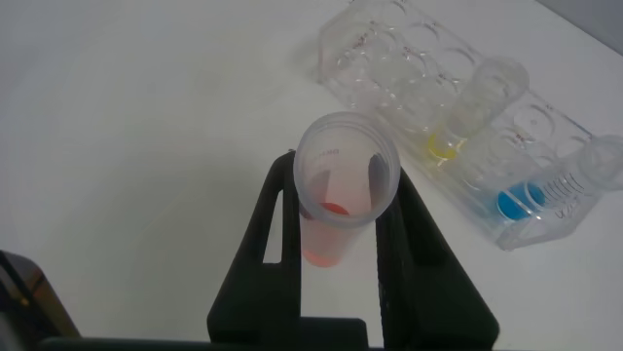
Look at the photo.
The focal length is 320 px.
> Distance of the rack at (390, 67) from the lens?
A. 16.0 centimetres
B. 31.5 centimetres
B
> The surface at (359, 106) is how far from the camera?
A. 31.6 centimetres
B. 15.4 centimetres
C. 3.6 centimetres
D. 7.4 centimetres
A
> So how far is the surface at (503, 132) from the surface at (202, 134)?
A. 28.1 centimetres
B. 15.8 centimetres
A
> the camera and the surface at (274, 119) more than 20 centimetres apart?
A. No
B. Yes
B
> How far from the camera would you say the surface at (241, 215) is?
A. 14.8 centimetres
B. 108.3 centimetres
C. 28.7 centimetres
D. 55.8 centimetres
C
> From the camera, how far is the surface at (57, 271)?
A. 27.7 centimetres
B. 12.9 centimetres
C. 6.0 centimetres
A
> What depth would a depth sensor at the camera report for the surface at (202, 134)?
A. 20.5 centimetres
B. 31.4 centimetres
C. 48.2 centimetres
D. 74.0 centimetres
B
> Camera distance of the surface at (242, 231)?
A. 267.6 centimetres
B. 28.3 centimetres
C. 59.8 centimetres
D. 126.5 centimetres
B
